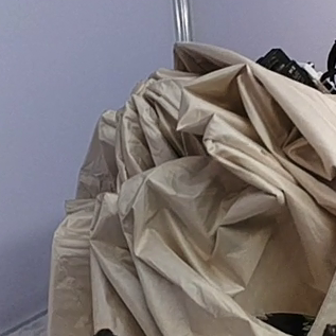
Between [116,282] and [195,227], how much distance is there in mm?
61

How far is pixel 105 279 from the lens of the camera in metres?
0.208

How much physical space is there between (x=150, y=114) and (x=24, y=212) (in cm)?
50.9

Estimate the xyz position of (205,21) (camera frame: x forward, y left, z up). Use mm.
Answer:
(875, -93, 381)

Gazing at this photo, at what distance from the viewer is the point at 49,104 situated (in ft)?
2.203

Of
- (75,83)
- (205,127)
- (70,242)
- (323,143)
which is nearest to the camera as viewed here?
(323,143)

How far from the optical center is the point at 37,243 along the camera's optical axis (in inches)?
26.31

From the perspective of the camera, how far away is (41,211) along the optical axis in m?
0.676

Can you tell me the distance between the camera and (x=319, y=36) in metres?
0.687

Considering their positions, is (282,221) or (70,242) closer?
(282,221)

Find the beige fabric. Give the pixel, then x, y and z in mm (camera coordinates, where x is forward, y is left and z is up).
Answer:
[219,218], at (170, -25, -25)

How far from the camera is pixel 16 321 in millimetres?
620

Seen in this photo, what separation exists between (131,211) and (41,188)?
21.33 inches

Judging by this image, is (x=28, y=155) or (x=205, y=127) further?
(x=28, y=155)

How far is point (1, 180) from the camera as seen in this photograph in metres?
0.608

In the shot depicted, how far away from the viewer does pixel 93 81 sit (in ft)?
2.442

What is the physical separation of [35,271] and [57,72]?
395 millimetres

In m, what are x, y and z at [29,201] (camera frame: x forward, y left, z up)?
(0.653, 0.268, -0.063)
